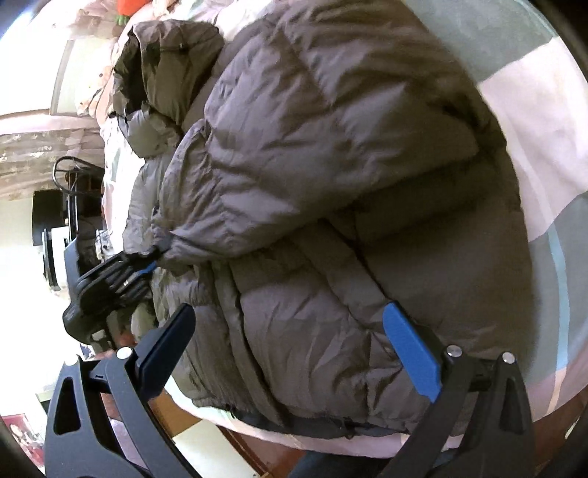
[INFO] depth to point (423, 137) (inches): 4.0
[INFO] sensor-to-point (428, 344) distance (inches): 2.6
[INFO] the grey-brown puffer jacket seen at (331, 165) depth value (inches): 5.0
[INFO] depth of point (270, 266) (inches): 8.7
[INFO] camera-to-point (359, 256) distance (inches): 6.7
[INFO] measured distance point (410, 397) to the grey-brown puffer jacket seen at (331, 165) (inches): 7.3
